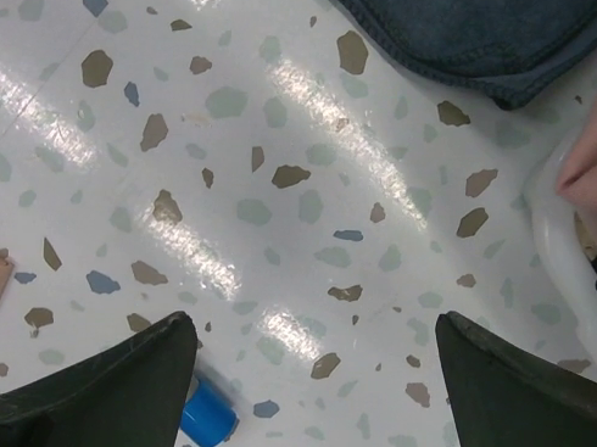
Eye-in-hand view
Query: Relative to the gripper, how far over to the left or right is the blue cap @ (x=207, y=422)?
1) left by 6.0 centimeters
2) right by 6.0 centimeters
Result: 1) left by 6.0 centimeters
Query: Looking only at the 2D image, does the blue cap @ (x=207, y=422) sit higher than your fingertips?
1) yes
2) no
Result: 2) no
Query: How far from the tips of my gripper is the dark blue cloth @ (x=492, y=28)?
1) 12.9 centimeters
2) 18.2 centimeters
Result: 2) 18.2 centimeters
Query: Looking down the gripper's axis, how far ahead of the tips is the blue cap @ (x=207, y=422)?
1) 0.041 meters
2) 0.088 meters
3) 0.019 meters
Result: 3) 0.019 meters
